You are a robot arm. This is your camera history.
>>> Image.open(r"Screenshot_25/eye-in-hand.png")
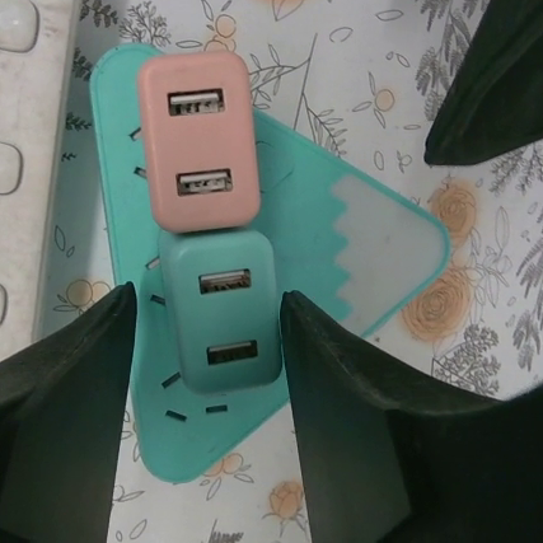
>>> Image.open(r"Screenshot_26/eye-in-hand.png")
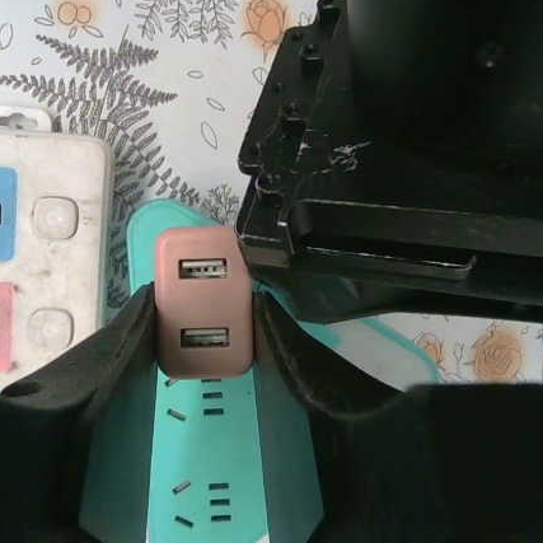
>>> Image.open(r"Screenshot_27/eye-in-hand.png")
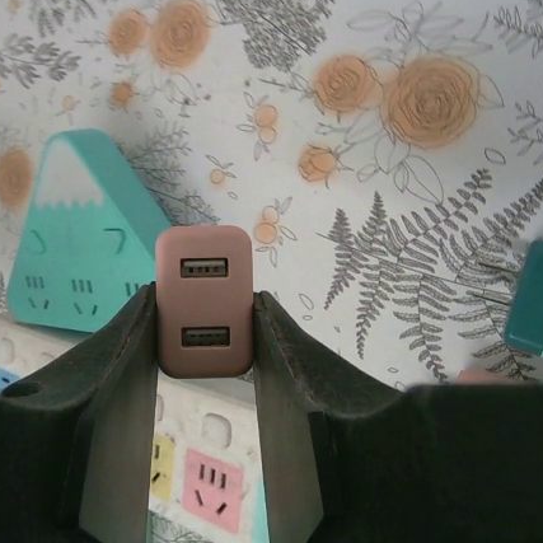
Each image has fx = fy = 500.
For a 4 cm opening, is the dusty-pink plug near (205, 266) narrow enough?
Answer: yes
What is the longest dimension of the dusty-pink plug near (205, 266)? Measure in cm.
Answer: It's about 3.9 cm long.
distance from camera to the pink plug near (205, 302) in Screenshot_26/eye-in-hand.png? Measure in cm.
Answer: Approximately 12.8 cm.
